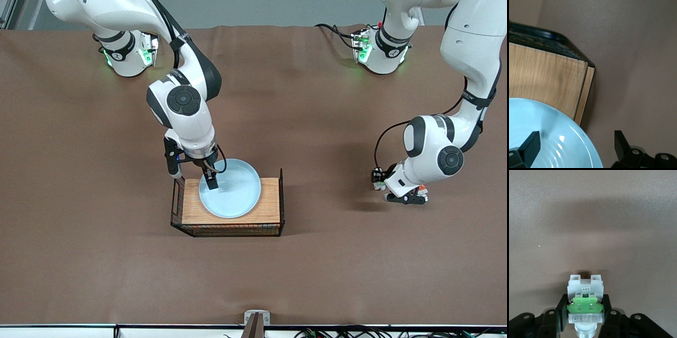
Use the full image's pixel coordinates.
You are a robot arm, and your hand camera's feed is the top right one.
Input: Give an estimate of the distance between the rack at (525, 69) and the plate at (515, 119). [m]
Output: 0.057 m
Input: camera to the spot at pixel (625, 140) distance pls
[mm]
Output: 126 mm
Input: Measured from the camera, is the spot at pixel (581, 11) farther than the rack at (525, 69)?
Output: yep
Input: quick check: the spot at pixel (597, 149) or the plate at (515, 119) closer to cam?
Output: the plate at (515, 119)
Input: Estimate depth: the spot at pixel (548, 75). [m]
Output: 0.149 m
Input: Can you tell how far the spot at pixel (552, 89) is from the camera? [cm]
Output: 15.1 cm
